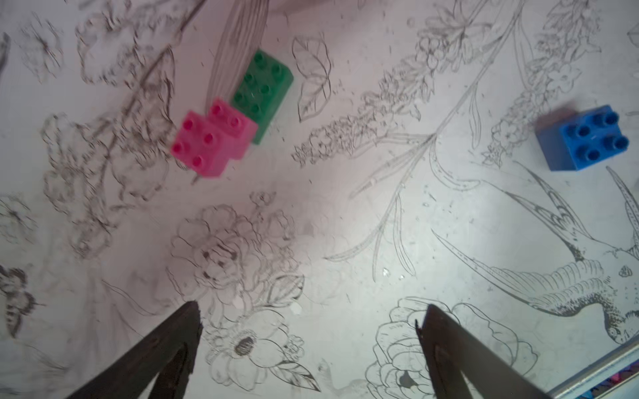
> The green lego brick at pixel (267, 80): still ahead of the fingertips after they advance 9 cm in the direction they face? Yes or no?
yes
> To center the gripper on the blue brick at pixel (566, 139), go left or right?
Should be right.
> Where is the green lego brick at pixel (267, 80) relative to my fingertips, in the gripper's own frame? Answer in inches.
Go 1.3 in left, 3.3 in up and 5.4 in forward.
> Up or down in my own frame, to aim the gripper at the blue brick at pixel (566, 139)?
In the gripper's own frame, the vertical direction toward the blue brick at pixel (566, 139) is up.
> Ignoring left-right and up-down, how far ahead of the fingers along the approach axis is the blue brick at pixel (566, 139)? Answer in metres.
I'd say 0.093 m.
